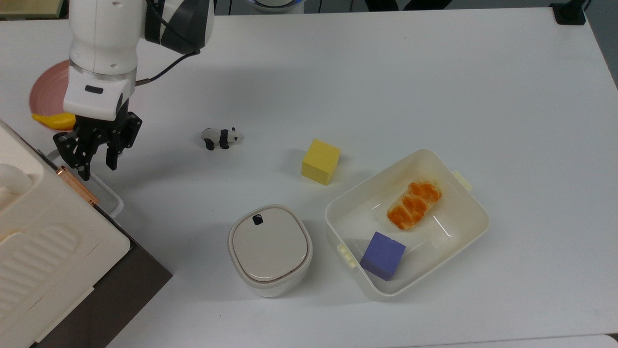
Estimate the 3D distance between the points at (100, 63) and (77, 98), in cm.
5.4
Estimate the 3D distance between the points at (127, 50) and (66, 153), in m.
0.196
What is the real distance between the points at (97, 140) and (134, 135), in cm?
7.8
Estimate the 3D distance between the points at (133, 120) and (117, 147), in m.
0.052
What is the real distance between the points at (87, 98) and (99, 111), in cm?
2.3
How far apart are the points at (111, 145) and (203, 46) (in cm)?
24.2
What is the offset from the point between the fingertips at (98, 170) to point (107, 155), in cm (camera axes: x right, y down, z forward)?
1.3, -2.7, 0.7
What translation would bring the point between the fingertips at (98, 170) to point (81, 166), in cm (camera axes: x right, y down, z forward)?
-0.3, -0.7, -4.9
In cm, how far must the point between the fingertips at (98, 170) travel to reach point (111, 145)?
5.2
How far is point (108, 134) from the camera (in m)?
0.690
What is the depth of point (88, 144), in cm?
67.3
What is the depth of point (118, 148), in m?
0.729
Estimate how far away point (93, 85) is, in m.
0.572
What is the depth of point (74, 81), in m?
0.565
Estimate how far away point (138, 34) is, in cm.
57.1
